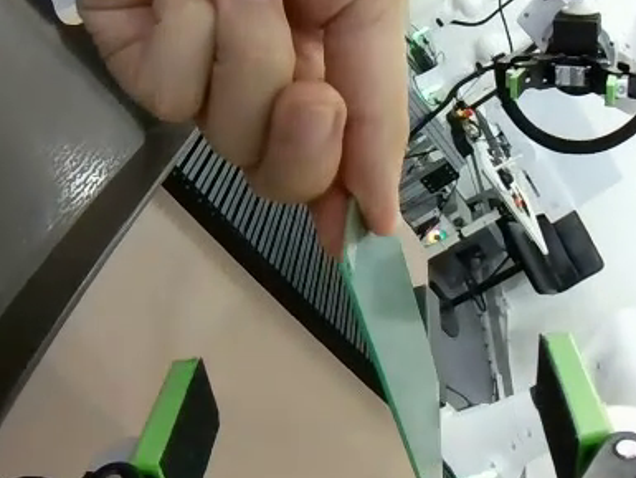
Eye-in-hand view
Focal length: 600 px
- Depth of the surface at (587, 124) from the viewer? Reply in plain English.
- Close to 226.3 cm.
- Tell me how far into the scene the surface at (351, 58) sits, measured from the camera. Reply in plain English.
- Its depth is about 16.5 cm.
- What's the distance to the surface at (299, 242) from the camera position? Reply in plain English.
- Its depth is about 58.6 cm.
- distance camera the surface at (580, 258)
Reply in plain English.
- The depth is 314.5 cm.
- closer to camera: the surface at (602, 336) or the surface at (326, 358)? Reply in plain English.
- Pretty sure it's the surface at (326, 358).
